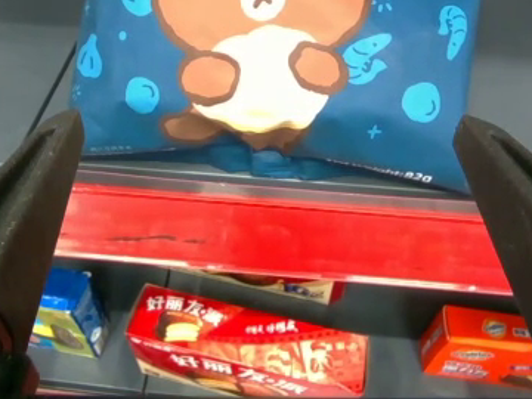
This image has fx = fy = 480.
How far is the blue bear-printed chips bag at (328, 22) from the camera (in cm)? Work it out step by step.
True size ≈ 16.3 cm
Edge pixels: (88, 5), (473, 33)
Size in pixels = sqrt((473 - 88)^2 + (33 - 5)^2) = 386 px
Distance = focal length * true size / size in pixels = 480 * 16.3 / 386 = 20.3 cm
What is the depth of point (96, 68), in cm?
20.7
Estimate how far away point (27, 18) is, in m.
0.332
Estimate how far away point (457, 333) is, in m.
0.507
